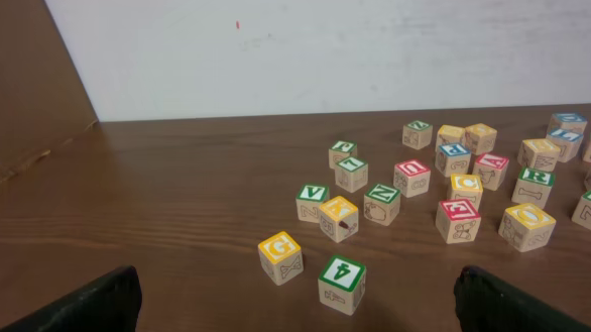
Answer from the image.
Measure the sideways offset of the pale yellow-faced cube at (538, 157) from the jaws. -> Right 29.0 cm
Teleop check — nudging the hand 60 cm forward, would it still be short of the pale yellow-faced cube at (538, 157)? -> No
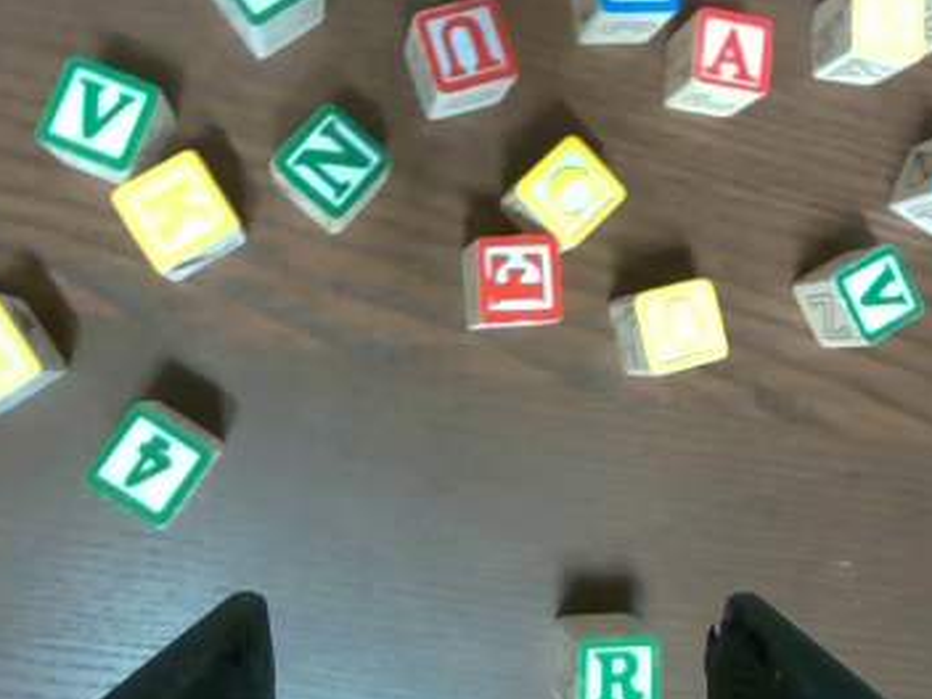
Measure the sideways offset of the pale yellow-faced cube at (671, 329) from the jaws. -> Right 6.6 cm
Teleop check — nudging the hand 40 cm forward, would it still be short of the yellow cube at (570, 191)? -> No
